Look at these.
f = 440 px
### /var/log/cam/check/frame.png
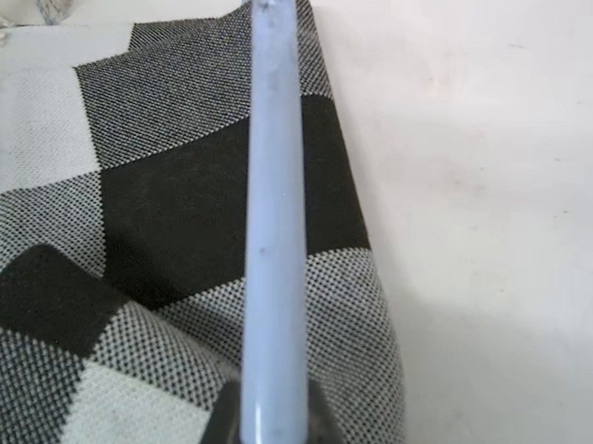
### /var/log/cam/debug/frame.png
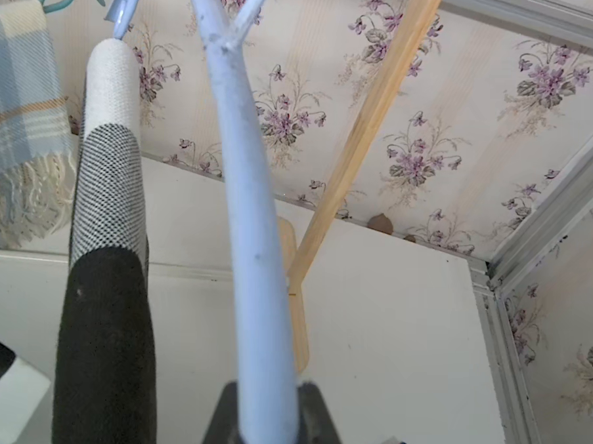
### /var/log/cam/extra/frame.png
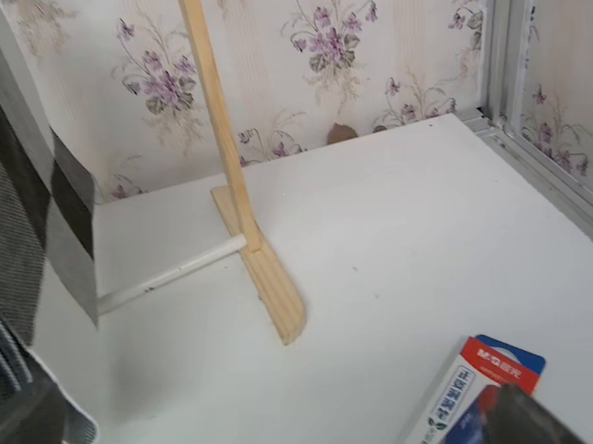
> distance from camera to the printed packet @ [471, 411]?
31.4 centimetres
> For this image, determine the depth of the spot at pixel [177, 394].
36.3 centimetres
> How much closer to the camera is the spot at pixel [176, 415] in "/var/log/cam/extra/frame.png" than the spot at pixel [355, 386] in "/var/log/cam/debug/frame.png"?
24.0 centimetres
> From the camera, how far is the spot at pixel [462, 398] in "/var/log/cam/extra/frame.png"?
32.0 centimetres
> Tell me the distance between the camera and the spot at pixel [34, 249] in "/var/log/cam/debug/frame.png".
55.6 centimetres
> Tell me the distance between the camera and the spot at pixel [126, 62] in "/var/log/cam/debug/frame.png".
24.4 centimetres
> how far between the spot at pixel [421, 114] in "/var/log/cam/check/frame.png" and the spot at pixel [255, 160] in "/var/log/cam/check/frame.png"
16.2 centimetres
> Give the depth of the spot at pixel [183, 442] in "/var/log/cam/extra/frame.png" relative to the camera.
33.5 centimetres
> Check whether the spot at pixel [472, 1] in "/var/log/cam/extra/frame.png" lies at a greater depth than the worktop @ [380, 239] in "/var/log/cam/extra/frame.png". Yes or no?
yes
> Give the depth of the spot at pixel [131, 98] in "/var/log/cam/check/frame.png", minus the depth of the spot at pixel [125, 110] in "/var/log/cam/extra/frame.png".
-33.7 centimetres
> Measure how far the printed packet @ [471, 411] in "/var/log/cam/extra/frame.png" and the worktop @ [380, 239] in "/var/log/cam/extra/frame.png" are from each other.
17.3 centimetres
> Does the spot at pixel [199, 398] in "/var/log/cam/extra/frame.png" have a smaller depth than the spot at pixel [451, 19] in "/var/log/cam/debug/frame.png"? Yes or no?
yes
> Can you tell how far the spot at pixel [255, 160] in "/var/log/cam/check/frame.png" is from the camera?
9.0 centimetres
